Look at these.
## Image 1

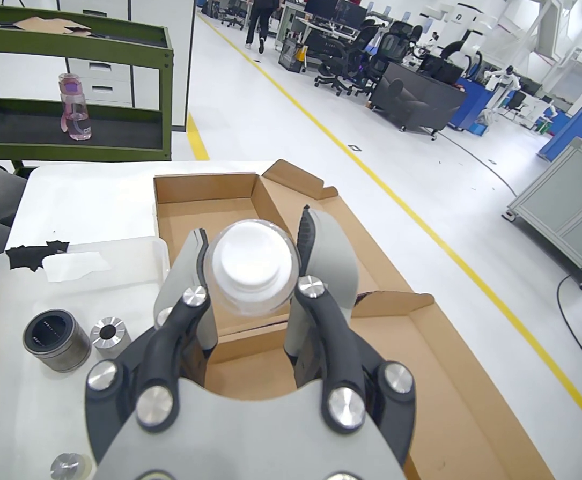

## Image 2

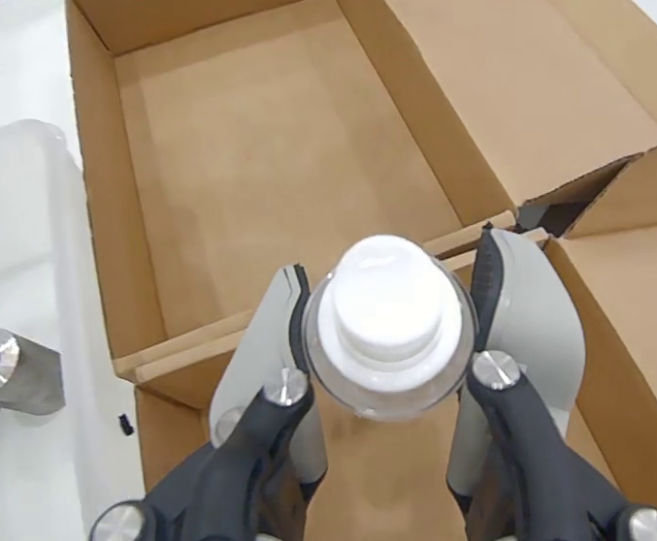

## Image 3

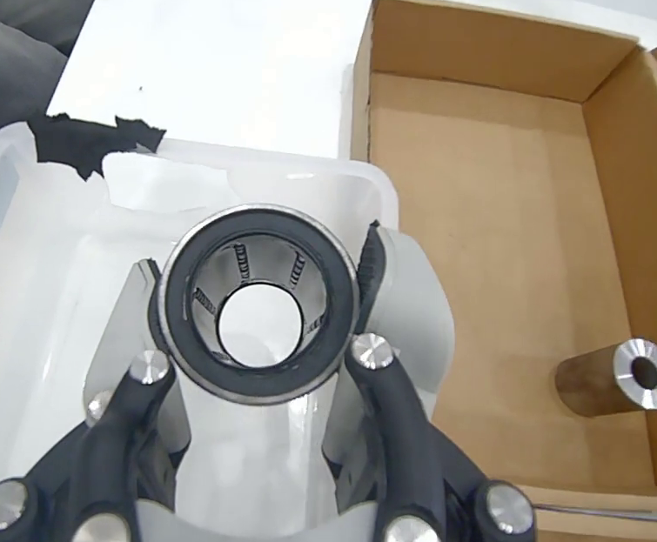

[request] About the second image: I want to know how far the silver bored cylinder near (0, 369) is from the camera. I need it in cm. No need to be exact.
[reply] about 26 centimetres
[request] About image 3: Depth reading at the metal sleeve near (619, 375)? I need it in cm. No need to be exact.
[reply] about 24 centimetres
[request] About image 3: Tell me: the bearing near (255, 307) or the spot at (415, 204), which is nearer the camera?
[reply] the bearing near (255, 307)
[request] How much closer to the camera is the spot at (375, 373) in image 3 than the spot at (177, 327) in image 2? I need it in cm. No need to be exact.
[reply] 22 centimetres
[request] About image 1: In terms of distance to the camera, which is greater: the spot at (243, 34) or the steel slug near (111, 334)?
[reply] the spot at (243, 34)
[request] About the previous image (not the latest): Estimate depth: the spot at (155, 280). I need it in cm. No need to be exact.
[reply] about 32 centimetres
